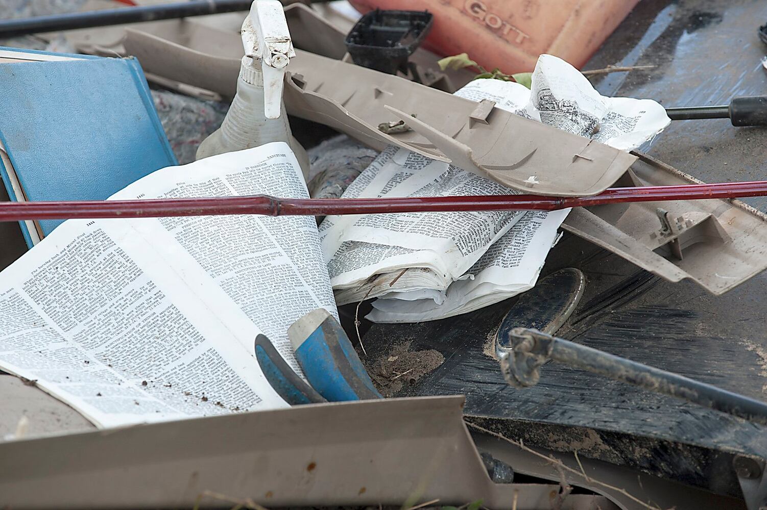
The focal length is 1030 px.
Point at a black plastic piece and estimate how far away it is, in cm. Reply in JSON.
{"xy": [387, 38], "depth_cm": 85.5}
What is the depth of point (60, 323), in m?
0.607
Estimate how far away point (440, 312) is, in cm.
64.7
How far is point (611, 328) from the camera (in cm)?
61.7
